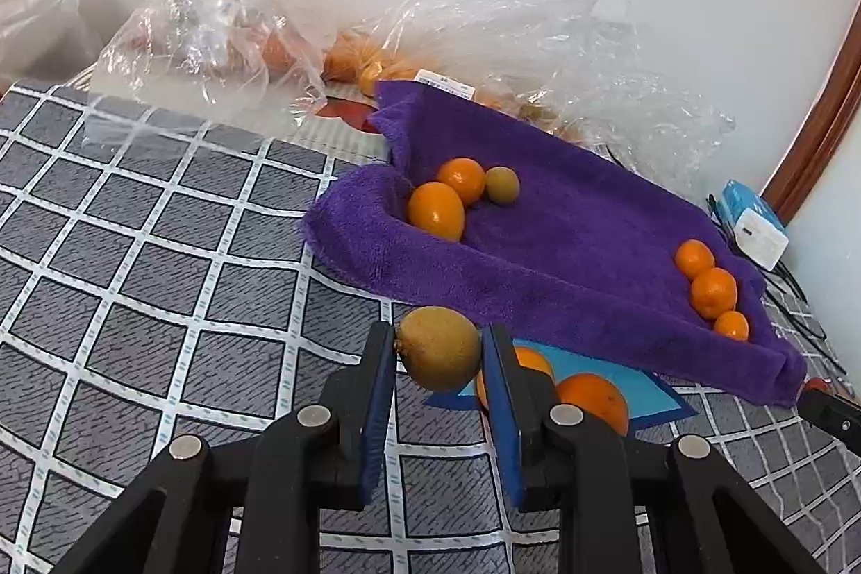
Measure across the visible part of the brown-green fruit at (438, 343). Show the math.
True size ≈ 2.3 cm
Opposite edges: (438, 307), (438, 391)
Size in pixels = 391 - 307 = 84 px
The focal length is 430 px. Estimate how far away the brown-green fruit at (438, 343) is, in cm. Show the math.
Distance = focal length · true size / size in pixels = 430 · 2.3 / 84 = 11.8 cm
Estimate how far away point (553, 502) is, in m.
0.065
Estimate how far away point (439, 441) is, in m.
0.153
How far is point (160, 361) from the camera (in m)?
0.132
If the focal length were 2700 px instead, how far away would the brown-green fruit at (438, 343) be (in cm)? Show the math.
Distance = focal length · true size / size in pixels = 2700 · 2.3 / 84 = 73.9 cm
